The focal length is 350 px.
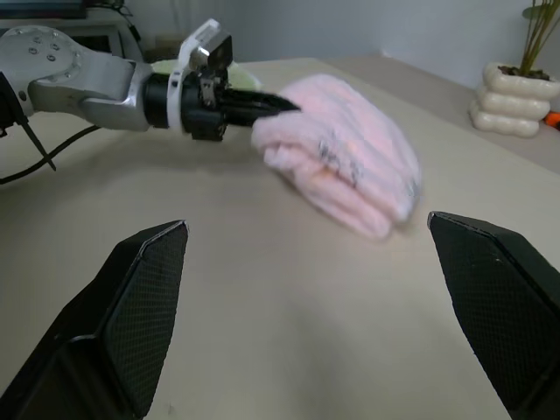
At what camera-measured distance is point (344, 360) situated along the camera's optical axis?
0.651 feet

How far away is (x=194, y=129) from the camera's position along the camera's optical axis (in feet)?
0.995

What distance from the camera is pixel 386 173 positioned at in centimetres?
29.9

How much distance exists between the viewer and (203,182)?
0.348 meters

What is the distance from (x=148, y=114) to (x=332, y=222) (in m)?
0.187

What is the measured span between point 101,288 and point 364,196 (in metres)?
0.254

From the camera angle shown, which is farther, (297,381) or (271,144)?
(271,144)

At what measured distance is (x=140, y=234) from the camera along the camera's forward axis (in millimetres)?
82

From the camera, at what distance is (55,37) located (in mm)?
276

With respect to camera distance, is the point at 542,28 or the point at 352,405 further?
the point at 542,28

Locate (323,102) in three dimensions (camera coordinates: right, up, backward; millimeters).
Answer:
(43, 98, -319)

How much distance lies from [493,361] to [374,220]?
0.742ft

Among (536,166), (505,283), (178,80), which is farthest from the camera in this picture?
(536,166)

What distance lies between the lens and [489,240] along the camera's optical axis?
0.245ft

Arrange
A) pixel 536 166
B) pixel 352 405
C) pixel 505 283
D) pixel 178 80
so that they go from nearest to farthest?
pixel 505 283
pixel 352 405
pixel 178 80
pixel 536 166

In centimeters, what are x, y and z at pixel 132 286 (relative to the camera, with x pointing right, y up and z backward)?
(-2.7, -1.5, -6.5)

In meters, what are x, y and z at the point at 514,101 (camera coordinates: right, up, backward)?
(0.332, 0.151, -0.482)

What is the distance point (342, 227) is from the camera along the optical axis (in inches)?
11.86

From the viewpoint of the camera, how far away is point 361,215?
0.297 metres

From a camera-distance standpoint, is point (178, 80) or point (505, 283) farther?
point (178, 80)

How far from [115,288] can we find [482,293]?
76mm

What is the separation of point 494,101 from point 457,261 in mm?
509

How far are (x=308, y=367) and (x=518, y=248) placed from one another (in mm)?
152
